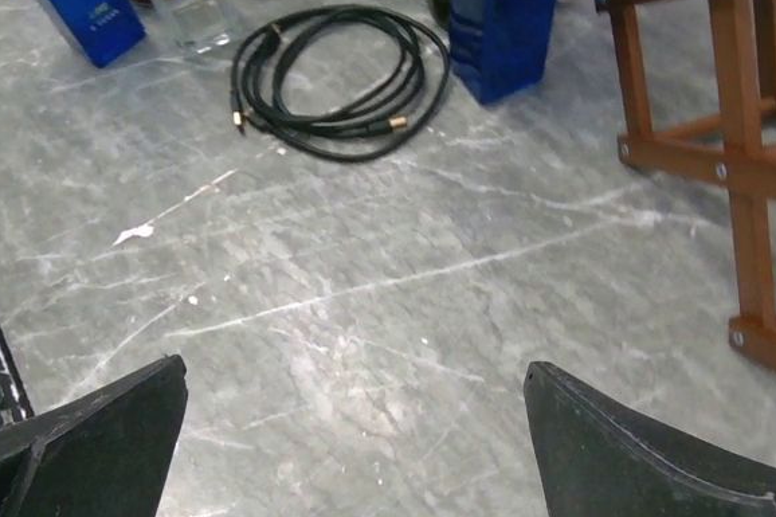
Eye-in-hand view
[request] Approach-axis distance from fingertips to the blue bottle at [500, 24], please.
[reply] around 337 millimetres
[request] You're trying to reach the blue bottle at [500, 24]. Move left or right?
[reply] right
